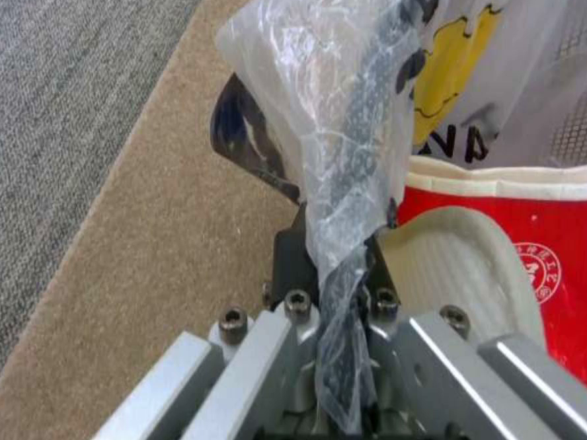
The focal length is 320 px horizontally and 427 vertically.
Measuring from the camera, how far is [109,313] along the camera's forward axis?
301 mm

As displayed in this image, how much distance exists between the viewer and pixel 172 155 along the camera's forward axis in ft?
1.211

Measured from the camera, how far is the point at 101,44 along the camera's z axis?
411mm

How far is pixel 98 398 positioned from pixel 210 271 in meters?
0.128

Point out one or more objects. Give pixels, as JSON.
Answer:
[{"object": "carton", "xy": [535, 252]}]

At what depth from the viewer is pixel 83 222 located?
32.7cm

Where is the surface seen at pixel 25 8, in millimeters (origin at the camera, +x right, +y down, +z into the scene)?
(-351, -208, 413)

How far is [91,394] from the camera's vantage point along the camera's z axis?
275 millimetres

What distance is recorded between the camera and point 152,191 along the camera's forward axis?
1.149 ft

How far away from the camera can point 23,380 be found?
0.885ft

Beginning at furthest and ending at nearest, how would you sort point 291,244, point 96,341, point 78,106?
point 78,106
point 96,341
point 291,244

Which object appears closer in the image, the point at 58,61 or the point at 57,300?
the point at 57,300

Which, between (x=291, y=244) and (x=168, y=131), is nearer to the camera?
(x=291, y=244)

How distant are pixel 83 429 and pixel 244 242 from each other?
18.9 cm

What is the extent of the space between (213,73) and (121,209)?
177 millimetres

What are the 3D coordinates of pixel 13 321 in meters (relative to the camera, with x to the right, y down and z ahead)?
(-0.260, 0.071, 0.290)

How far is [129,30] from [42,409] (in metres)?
0.353

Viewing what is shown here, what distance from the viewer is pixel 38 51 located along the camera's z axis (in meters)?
0.393
